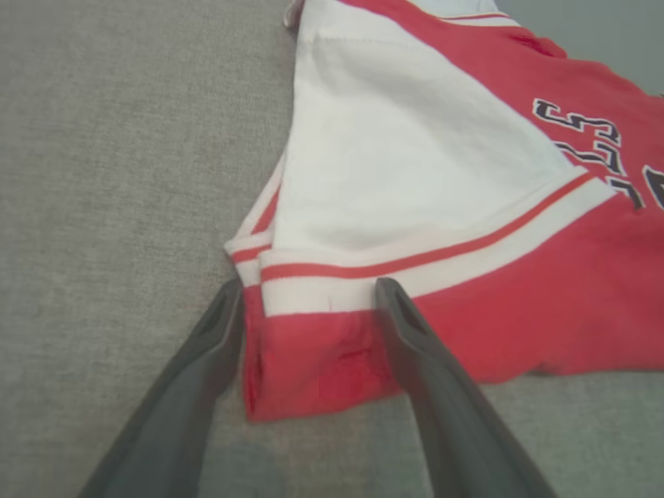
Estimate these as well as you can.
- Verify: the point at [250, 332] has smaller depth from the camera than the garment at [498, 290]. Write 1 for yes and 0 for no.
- 1
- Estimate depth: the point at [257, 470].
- 8.1 cm
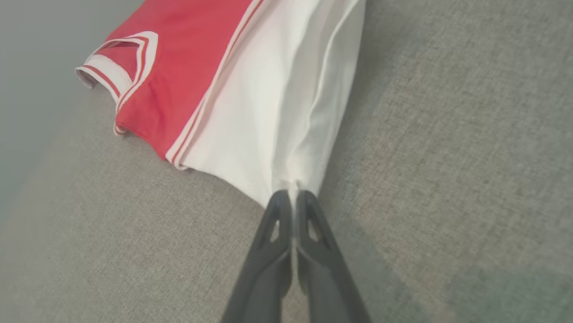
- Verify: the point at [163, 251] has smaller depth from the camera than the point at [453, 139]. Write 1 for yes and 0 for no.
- 0
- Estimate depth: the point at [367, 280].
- 12.6 cm
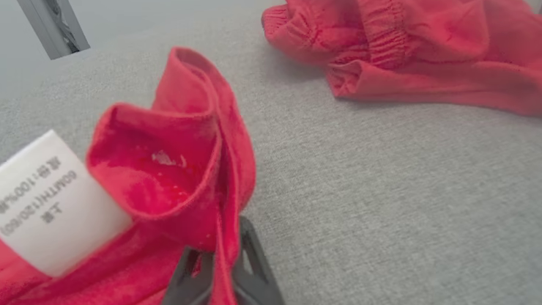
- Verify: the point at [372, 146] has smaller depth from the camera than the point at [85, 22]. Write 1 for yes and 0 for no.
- 1
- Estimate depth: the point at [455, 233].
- 14.7 cm
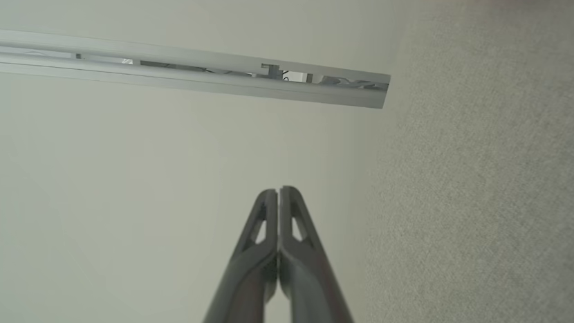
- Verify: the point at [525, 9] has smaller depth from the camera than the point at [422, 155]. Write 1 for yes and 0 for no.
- 1
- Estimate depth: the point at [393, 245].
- 32.1 cm
